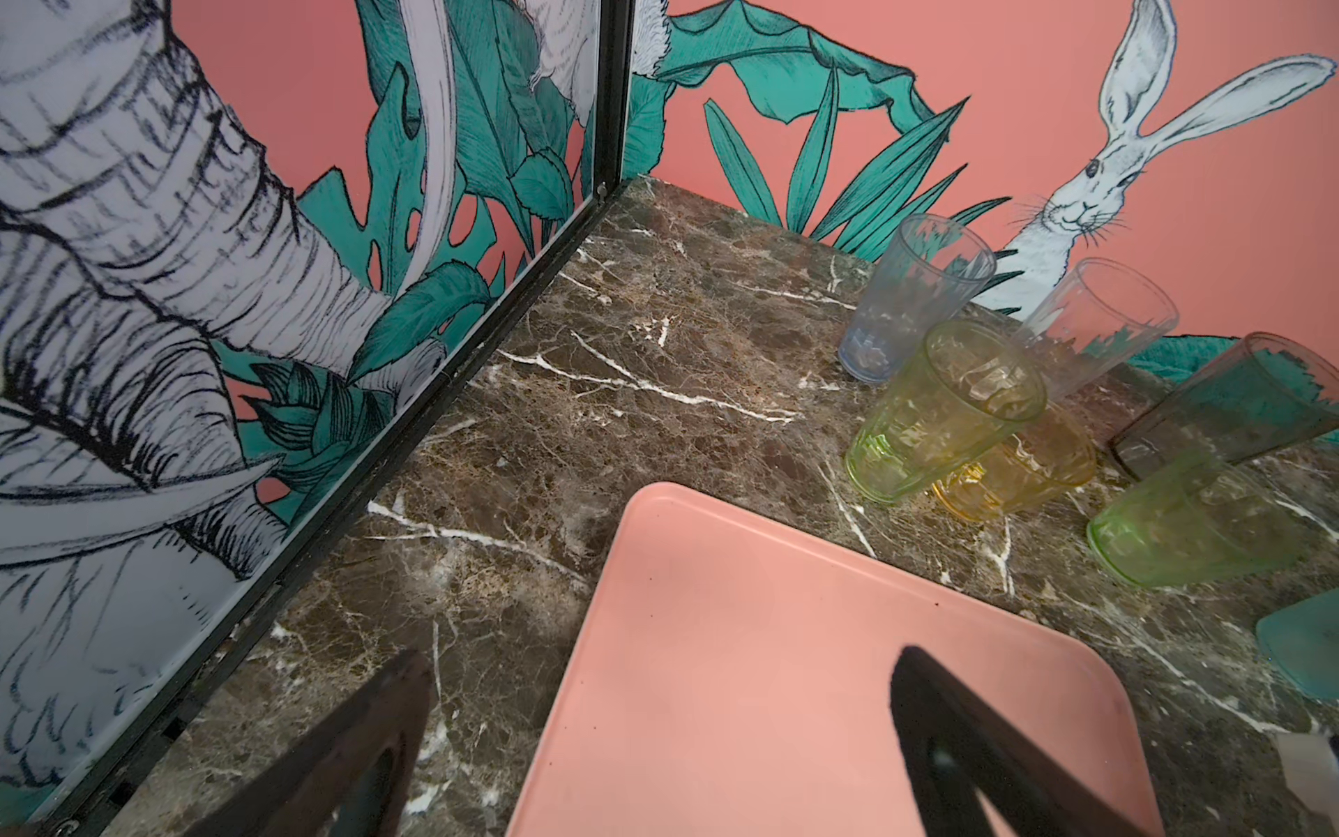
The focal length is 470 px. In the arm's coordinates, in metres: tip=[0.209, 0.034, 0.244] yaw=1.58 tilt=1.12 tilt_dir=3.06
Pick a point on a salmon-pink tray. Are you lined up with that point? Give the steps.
Salmon-pink tray: pixel (722, 722)
Spot straight below the gripper: (584, 750)
Error right in the image: about 0.085 m
Error up in the image: about 0.013 m
Image right, in the arm's axes = (cos(yaw), sin(yaw)) = (cos(1.58), sin(1.58)) = (-0.009, 1.000)
Image up, in the arm's axes = (-sin(yaw), cos(yaw)) = (-1.000, -0.009)
Move = error right * image right + error up * image up = 0.085 * (-0.009, 1.000) + 0.013 * (-1.000, -0.009) = (-0.014, 0.085) m
New position = tip + move = (0.209, 0.034) + (-0.014, 0.085) = (0.195, 0.119) m
Length of the move = sqrt((-0.014)^2 + 0.085^2) = 0.086 m
Lined up (within 0.02 m)? 0.086 >= 0.02, so no
